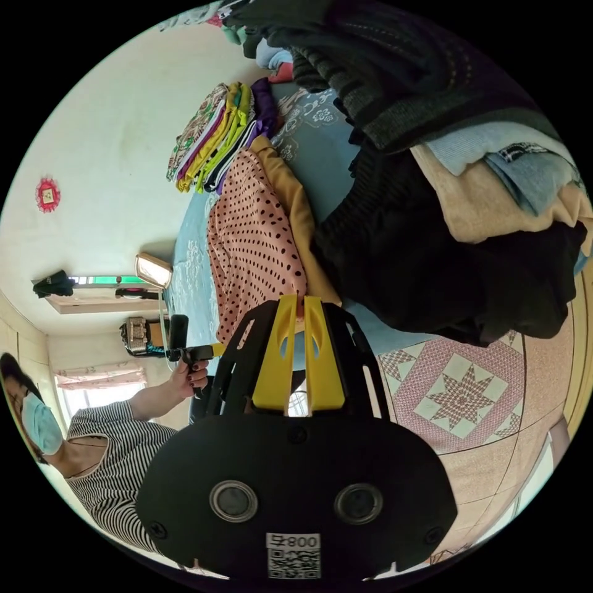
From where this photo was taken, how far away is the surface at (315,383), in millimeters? 67 millimeters
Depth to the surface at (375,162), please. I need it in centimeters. 14.4 centimeters
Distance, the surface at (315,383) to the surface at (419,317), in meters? 0.116 meters
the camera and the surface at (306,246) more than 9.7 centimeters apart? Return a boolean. true
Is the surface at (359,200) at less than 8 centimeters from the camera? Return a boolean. false
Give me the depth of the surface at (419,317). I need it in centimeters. 12.8 centimeters
